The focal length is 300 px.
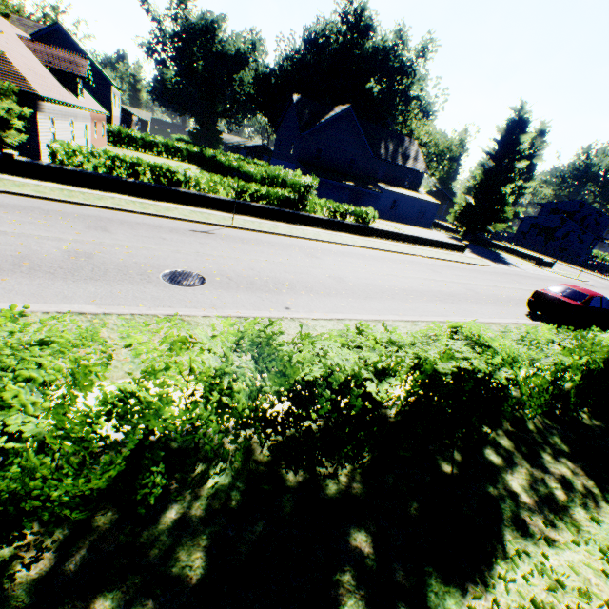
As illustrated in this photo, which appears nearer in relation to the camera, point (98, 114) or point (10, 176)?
point (10, 176)

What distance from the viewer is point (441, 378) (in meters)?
3.75

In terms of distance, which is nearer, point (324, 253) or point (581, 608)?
point (581, 608)

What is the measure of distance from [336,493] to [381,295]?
321 inches

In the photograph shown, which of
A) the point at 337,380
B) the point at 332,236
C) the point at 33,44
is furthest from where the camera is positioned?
the point at 33,44

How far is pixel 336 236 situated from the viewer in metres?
19.0

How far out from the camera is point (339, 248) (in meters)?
16.5

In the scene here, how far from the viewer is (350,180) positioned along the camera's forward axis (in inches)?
1489

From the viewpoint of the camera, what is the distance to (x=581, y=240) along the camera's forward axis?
48312mm

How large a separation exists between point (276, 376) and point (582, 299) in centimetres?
1534

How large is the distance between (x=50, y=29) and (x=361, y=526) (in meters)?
54.5

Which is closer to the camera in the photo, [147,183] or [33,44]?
[147,183]

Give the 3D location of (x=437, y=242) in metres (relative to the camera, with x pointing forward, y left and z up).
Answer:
(25.09, -10.94, 5.14)

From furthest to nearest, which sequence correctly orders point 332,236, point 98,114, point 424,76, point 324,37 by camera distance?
1. point 424,76
2. point 324,37
3. point 98,114
4. point 332,236

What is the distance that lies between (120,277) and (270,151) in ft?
230

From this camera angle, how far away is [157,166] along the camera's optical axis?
15930 mm

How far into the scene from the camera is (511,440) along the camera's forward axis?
5.50 metres

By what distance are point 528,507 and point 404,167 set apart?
4599cm

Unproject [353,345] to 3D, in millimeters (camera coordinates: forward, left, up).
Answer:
(3639, -586, -495)

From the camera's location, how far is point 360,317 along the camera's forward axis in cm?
855

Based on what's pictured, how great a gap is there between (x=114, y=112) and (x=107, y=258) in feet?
153

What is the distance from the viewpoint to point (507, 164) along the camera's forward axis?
1457 inches

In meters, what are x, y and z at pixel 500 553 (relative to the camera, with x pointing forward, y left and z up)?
(3.58, -2.30, -2.93)
